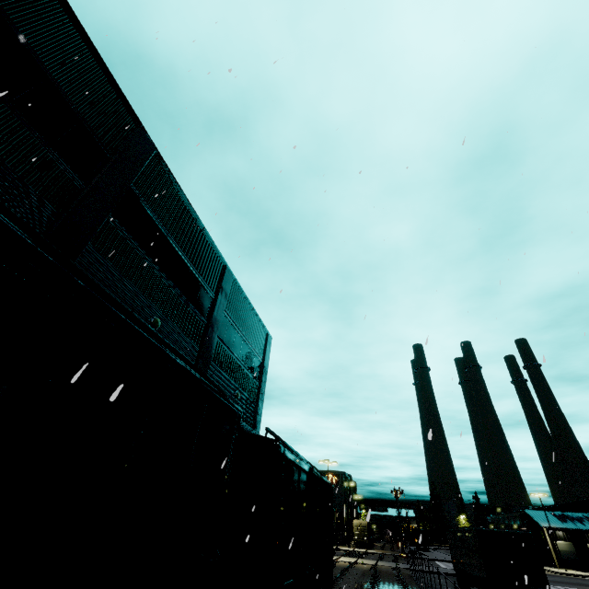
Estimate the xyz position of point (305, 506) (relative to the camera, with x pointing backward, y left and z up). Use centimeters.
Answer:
(-1093, -39, -787)

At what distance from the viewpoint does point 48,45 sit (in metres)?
8.41

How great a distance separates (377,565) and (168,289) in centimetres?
3726

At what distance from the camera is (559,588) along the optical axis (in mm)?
28641

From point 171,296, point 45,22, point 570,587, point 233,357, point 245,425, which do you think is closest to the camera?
point 45,22

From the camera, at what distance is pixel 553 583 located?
3166 cm

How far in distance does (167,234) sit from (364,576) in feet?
98.5

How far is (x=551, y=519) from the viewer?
173 feet

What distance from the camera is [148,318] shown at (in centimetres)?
1121

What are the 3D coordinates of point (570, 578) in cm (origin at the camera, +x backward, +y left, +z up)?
(-3850, -3603, -3712)

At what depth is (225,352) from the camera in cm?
1678

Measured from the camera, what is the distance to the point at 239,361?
60.8 feet

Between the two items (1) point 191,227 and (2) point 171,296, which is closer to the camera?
(2) point 171,296

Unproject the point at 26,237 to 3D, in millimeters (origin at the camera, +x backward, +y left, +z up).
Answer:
(-2639, 2404, 507)

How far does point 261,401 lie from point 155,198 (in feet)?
48.8

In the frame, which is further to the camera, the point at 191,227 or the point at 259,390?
the point at 259,390

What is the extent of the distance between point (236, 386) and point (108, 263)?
420 inches

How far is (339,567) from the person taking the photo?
1077 inches

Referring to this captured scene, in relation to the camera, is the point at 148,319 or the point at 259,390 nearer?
the point at 148,319

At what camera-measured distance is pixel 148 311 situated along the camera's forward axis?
11250 mm

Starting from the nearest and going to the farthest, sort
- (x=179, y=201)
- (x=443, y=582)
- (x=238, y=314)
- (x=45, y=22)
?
(x=45, y=22)
(x=179, y=201)
(x=238, y=314)
(x=443, y=582)

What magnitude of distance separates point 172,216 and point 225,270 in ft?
15.8

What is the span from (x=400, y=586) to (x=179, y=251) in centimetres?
2660
